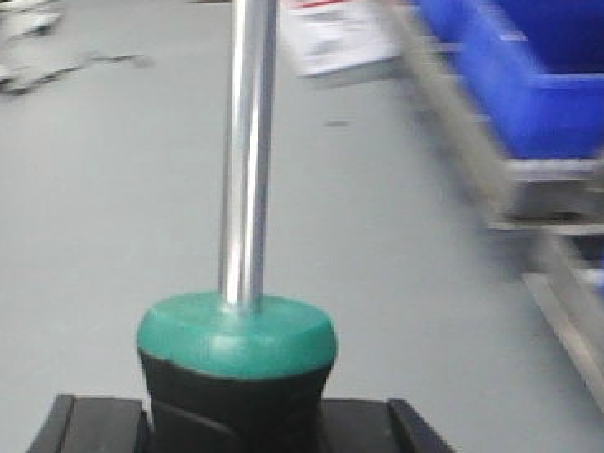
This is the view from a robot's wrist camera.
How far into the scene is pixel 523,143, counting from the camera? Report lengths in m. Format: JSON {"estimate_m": 1.41}
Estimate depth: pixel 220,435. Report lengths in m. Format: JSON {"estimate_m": 0.10}
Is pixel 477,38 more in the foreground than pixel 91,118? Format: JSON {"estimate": true}
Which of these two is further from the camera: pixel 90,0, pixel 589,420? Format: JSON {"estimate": "pixel 90,0"}
